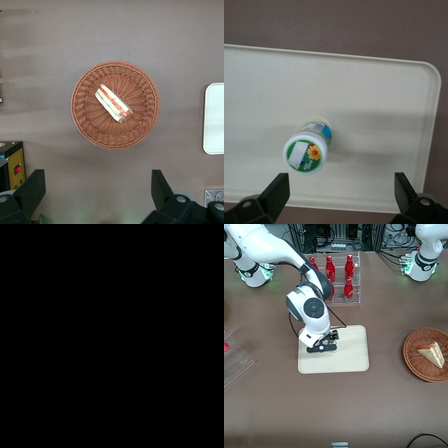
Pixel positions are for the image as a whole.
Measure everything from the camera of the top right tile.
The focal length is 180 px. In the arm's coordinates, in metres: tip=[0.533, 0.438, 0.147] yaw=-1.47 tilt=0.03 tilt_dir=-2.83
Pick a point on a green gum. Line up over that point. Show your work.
Green gum: at (306, 150)
Where the gripper would land: (348, 129)
Error right in the image ≈ -0.050 m
Error up in the image ≈ -0.005 m
Image right, in the arm's axes = (cos(yaw), sin(yaw)) = (cos(-1.47), sin(-1.47)) = (0.101, -0.995)
Image up, in the arm's axes = (-sin(yaw), cos(yaw)) = (0.995, 0.101)
Move = error right × image right + error up × image up = -0.050 × (0.101, -0.995) + (-0.005) × (0.995, 0.101) = (-0.010, 0.049) m
New position = tip + move = (0.533, 0.438) + (-0.010, 0.049) = (0.523, 0.487) m
Length of the move = √((-0.010)² + 0.049²) = 0.050 m
Lined up before moving (within 0.02 m)? 0.050 ≥ 0.02, so no
